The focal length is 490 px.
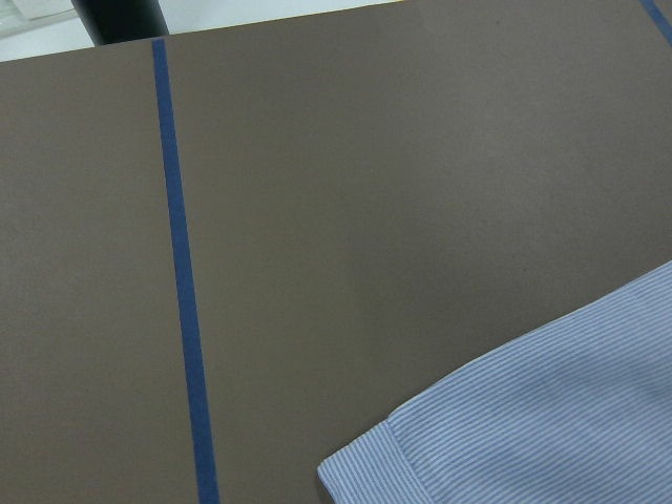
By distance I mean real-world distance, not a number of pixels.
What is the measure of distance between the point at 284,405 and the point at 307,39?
0.273 meters

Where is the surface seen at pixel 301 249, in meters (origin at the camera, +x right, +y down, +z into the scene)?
(-0.022, -0.003, 0.304)

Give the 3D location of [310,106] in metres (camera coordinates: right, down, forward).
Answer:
(-0.019, -0.106, 0.351)

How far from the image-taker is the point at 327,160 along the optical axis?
33.2 centimetres

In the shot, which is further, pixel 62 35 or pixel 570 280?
pixel 62 35

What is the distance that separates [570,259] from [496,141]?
0.097 metres

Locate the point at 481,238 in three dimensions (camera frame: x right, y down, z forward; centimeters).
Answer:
(9.2, -1.0, 30.9)

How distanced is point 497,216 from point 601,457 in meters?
0.148

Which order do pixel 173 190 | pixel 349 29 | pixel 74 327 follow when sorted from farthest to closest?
pixel 349 29 → pixel 173 190 → pixel 74 327

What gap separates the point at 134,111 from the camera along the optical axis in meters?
0.345

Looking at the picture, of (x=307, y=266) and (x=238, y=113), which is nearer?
(x=307, y=266)

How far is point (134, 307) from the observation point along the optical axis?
28.6 centimetres

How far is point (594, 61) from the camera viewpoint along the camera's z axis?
1.232 feet

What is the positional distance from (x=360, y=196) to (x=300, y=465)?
6.52 inches

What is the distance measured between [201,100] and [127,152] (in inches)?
2.53

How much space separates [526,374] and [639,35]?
0.303 m

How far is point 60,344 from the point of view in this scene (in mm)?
276

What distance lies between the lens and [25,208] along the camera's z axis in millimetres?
311

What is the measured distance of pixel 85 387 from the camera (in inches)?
10.48

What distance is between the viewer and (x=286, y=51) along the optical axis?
37.2 centimetres

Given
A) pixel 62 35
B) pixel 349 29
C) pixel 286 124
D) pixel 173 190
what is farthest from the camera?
pixel 62 35

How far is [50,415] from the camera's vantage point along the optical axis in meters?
0.260

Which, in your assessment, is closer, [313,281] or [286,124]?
[313,281]
